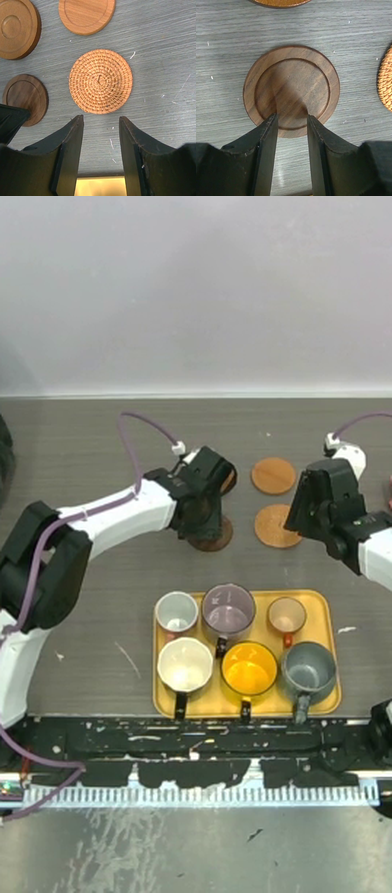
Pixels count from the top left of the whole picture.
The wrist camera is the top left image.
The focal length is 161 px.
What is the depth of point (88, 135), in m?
0.255
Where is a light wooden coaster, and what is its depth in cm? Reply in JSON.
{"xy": [86, 15], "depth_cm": 24.1}
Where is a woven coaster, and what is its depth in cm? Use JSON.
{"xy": [100, 80], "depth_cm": 24.0}
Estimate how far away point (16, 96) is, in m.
0.277
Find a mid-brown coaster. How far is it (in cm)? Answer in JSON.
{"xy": [12, 28], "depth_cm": 27.2}
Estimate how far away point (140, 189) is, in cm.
7.0
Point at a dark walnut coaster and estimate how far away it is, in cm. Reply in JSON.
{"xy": [25, 98], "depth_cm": 27.3}
